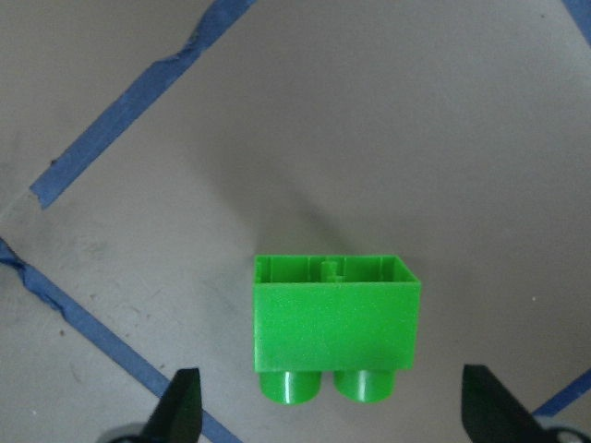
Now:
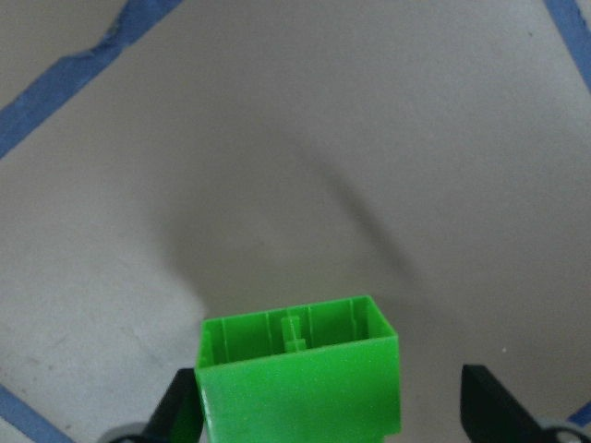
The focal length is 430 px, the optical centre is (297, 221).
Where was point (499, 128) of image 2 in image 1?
[518, 99]
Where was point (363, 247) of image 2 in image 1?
[402, 208]
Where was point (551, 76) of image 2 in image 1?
[563, 50]
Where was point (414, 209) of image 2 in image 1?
[445, 173]
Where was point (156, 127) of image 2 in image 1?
[228, 114]
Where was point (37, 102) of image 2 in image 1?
[136, 99]
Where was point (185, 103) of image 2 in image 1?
[250, 93]
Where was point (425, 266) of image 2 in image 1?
[457, 223]
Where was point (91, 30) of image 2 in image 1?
[177, 39]
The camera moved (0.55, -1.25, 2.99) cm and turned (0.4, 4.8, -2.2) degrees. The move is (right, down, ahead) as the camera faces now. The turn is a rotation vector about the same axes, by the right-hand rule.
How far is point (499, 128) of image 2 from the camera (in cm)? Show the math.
In image 1: (518, 99)
Lens distortion: small
Corrected for the turn = (518, 99) rotated by (-0.4, -4.8, 2.2) degrees = (478, 114)
Parallax in x = 478 - 499 = -21 px
Pixels from centre = 478 - 297 = 181 px
Depth = (focal length * move right - pixels from centre * move ahead) / parallax = (430 * 0.55 - 181 * 2.99) / (-21) = (236.5 - 541.19) / (-21) = -304.69 / (-21) = 14.5 cm
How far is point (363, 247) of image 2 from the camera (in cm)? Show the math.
In image 1: (402, 208)
Lens distortion: small
Corrected for the turn = (402, 208) rotated by (-0.4, -4.8, 2.2) degrees = (365, 214)
Parallax in y = 214 - 247 = -33 px
Pixels from centre = 214 - 221 = -7 px
Depth = (focal length * move down - pixels from centre * move ahead) / parallax = (430 * (-1.25) - (-7) * 2.99) / (-33) = (-537.5 - (-20.93)) / (-33) = -516.57 / (-33) = 15.7 cm
